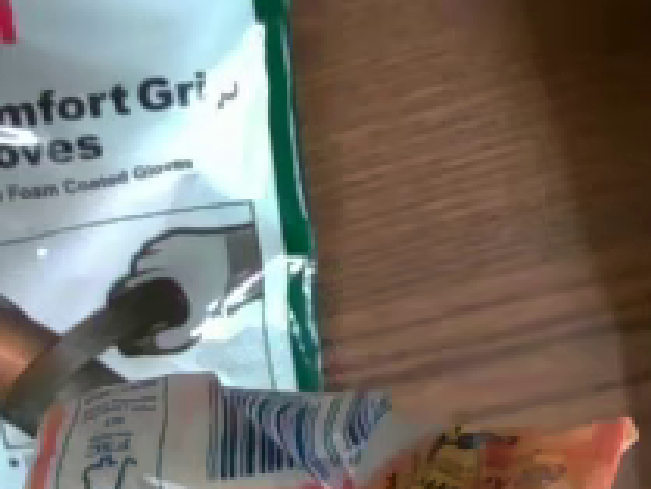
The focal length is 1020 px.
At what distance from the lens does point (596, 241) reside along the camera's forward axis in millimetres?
191

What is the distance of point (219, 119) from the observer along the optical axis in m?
0.177

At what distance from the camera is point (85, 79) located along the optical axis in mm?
175

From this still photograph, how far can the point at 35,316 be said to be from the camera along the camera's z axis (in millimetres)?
185

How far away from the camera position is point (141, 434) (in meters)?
0.109

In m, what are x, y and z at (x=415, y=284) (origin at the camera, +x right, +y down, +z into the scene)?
(0.018, 0.008, 0.195)

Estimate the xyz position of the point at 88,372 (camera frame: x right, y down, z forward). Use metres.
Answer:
(-0.041, 0.023, 0.187)

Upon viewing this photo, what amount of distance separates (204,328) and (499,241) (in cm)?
5.7

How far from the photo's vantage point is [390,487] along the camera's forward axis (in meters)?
0.088

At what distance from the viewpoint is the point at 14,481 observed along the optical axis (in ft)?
0.624

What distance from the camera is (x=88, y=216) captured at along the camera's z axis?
0.180m

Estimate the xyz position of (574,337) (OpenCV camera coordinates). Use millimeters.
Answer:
(49, 18, 195)

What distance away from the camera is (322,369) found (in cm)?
20.0

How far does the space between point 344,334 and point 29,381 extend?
0.188ft

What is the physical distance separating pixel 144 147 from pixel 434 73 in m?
0.054
